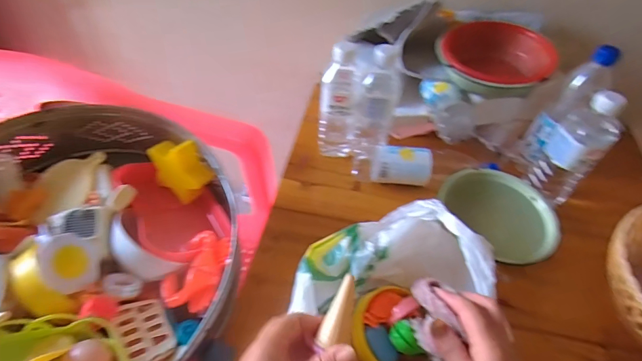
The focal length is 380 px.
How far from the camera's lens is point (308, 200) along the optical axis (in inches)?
25.03

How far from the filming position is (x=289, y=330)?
339mm

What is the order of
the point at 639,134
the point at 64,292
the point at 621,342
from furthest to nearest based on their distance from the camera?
the point at 639,134 → the point at 621,342 → the point at 64,292

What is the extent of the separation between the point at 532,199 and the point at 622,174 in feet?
0.941

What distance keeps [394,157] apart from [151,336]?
0.421 meters

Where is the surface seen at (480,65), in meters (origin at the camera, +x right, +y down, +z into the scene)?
(0.310, -0.223, 0.728)

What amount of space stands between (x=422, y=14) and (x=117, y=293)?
1.999 feet

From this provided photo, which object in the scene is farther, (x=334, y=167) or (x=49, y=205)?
(x=334, y=167)

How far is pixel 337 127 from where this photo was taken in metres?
0.702

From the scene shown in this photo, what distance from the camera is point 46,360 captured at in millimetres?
374

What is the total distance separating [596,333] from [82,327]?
0.641 m

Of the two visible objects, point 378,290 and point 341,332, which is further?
point 378,290

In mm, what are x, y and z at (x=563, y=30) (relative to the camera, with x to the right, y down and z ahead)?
(454, -282, 704)

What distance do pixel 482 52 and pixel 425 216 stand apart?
1.327 feet

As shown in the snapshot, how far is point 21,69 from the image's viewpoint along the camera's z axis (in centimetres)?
56.4

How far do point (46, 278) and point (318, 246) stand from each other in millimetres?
292

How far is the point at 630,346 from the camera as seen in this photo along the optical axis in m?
0.491

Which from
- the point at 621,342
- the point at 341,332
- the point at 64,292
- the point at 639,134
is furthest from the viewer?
the point at 639,134

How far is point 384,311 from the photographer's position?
1.485ft

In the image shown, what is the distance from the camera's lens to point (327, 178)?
669mm

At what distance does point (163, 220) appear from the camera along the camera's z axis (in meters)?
0.520

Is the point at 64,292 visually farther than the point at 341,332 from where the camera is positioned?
Yes

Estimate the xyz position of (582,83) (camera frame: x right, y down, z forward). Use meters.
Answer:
(0.400, -0.149, 0.575)
